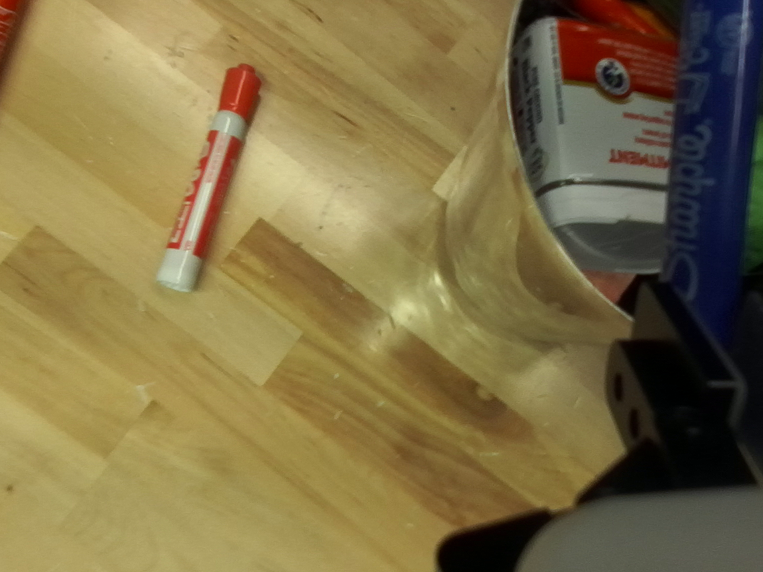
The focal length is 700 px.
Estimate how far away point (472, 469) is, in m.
0.38
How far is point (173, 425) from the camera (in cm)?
34.6
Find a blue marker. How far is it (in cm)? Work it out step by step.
Position in the image: (720, 65)
Edges: (670, 165), (750, 173)
Size in pixels = √((750 − 670)² + (173 − 165)²) = 80 px
Actual size ≈ 1.7 cm
Distance = focal length × actual size ÷ size in pixels = 700 × 1.7 ÷ 80 = 14.9 cm
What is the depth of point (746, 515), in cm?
7.6
